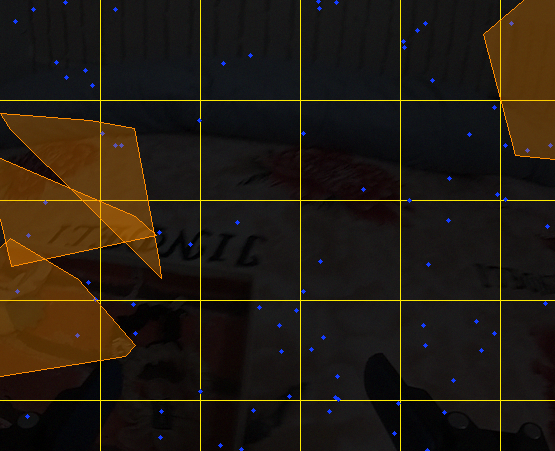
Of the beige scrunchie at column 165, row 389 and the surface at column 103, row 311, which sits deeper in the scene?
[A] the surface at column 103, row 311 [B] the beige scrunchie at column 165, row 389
[A] the surface at column 103, row 311

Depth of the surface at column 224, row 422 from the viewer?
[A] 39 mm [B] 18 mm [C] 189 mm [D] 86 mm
[C] 189 mm

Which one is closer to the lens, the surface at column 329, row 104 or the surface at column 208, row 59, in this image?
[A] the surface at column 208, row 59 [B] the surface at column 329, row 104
[B] the surface at column 329, row 104

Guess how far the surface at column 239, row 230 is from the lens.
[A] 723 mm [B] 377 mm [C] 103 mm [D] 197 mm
[B] 377 mm

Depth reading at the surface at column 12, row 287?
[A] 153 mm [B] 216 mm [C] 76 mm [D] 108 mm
[B] 216 mm

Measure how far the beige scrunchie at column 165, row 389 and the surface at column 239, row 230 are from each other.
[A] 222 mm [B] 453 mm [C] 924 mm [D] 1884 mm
[A] 222 mm

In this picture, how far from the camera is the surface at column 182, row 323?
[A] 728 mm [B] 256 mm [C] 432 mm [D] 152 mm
[B] 256 mm

